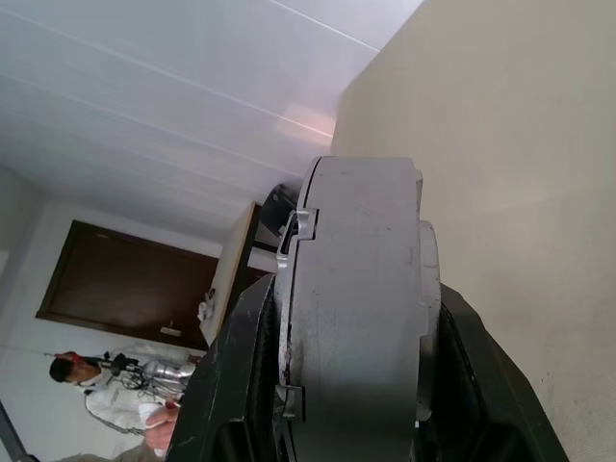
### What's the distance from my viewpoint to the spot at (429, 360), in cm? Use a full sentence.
The range from the camera to the spot at (429, 360) is 6.9cm.

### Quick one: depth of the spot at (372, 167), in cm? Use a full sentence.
The distance from the camera to the spot at (372, 167) is 9.2cm.

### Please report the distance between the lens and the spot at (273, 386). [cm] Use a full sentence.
The photo places the spot at (273, 386) at a depth of 7.2cm.

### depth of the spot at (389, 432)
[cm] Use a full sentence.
From where the picture was taken, the spot at (389, 432) is about 6.7cm away.

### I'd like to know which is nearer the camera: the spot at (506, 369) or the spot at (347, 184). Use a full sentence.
Between the spot at (506, 369) and the spot at (347, 184), the one closer to the camera is the spot at (506, 369).

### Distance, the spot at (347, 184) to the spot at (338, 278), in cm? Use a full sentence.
The Euclidean distance from the spot at (347, 184) to the spot at (338, 278) measures 2.6cm.

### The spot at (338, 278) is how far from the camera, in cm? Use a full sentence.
The estimated depth of the spot at (338, 278) from the camera is 7.2cm.

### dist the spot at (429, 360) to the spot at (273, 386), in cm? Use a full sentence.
Measured in 3D, the distance from the spot at (429, 360) to the spot at (273, 386) is 2.9cm.

